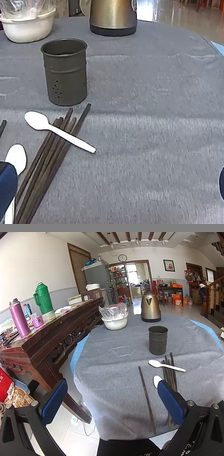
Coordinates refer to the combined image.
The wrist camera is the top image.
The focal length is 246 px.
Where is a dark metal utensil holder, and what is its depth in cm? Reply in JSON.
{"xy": [64, 71], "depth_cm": 39.5}
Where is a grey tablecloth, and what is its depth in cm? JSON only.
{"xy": [152, 129], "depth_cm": 38.6}
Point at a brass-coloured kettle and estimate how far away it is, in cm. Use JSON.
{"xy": [112, 3], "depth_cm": 69.7}
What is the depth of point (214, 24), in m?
3.18
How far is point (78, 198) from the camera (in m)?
0.27
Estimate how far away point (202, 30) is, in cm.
289.8
